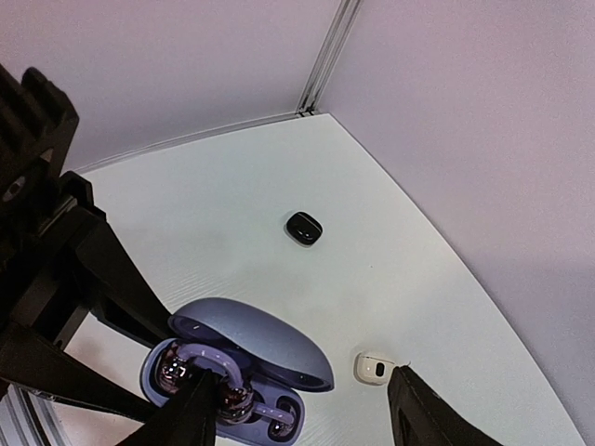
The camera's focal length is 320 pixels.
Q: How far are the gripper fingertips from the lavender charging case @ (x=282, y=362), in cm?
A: 1.0 cm
